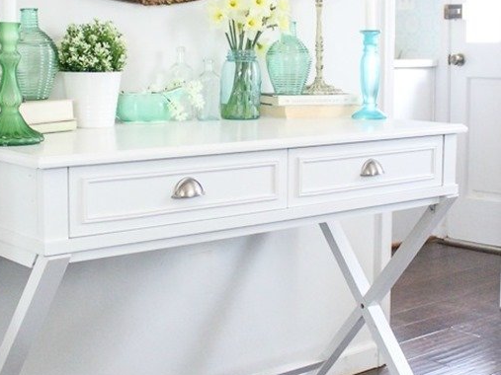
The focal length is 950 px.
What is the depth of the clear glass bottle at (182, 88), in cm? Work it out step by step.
Opposite edges: (179, 46), (180, 121)
Physical span ≈ 19.5 cm
Apparent span = √((180 - 179)² + (121 - 46)²) = 75 px
Distance from the camera = focal length · physical span / apparent span = 950 · 19.5 / 75 = 247.0 cm
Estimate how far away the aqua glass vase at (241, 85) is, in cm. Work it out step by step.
Opposite edges: (241, 50), (241, 120)
Physical span ≈ 17.6 cm
Apparent span = 120 - 50 = 70 px
Distance from the camera = focal length · physical span / apparent span = 950 · 17.6 / 70 = 238.9 cm
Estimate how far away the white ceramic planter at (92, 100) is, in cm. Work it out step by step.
Opposite edges: (64, 90), (120, 90)
Physical span ≈ 12.8 cm
Apparent span = 120 - 64 = 56 px
Distance from the camera = focal length · physical span / apparent span = 950 · 12.8 / 56 = 217.1 cm
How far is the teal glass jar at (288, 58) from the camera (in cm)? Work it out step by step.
Opposite edges: (282, 33), (298, 95)
Physical span ≈ 17.4 cm
Apparent span = √((298 - 282)² + (95 - 33)²) = 64 px
Distance from the camera = focal length · physical span / apparent span = 950 · 17.4 / 64 = 258.3 cm
